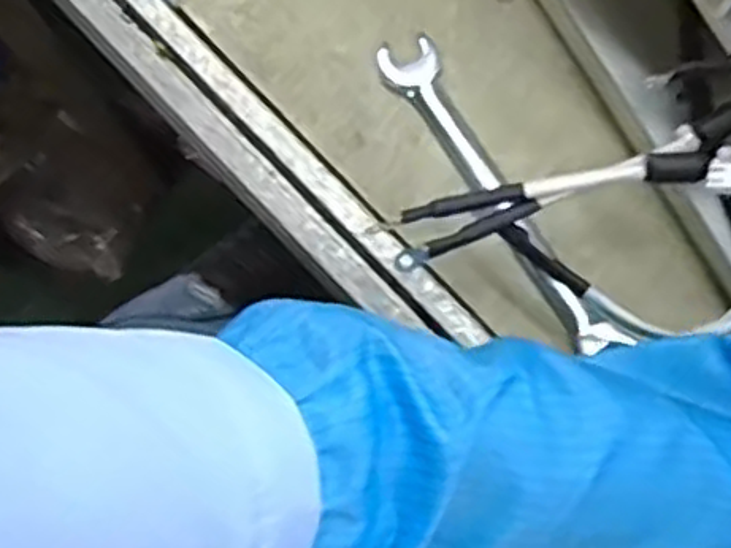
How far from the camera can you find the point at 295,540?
0.908 feet

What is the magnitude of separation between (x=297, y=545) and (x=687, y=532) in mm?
163

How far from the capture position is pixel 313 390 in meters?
0.291

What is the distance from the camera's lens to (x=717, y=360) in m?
0.407

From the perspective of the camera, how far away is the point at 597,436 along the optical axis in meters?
0.330

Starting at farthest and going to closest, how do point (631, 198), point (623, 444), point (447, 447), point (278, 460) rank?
point (631, 198), point (623, 444), point (447, 447), point (278, 460)

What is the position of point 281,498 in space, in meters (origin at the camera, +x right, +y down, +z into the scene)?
(-0.024, 0.065, 0.268)

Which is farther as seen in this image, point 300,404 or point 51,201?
point 51,201

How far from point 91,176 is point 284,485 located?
3.294 ft

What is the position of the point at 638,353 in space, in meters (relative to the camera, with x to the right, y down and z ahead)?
(0.125, 0.037, 0.421)

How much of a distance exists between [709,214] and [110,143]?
870 mm

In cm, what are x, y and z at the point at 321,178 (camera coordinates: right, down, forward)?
(-2.5, -5.3, 51.2)

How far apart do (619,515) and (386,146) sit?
0.817ft

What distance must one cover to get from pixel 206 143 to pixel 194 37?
6.6 cm

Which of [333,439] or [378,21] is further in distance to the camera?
[378,21]

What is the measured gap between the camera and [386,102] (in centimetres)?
51.7

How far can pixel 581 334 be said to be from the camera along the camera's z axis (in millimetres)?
475

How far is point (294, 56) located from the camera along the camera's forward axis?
0.527 m

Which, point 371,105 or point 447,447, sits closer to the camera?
point 447,447

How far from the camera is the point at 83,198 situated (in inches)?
47.67

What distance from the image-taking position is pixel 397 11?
1.727 ft

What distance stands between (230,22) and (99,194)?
73.5 centimetres

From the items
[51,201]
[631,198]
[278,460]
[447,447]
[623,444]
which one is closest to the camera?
[278,460]
